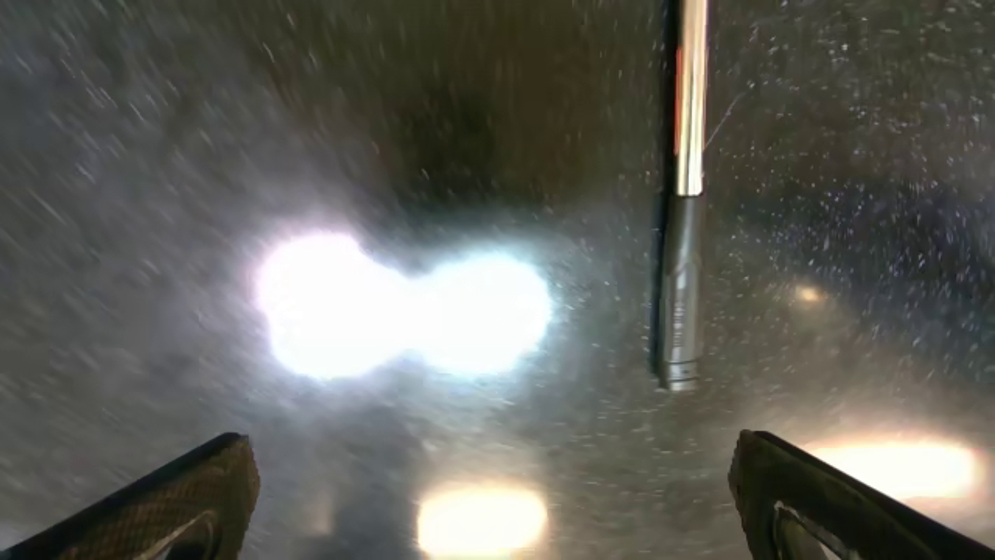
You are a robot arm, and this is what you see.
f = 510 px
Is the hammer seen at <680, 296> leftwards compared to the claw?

no

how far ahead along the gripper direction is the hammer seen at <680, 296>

about 4.0 inches

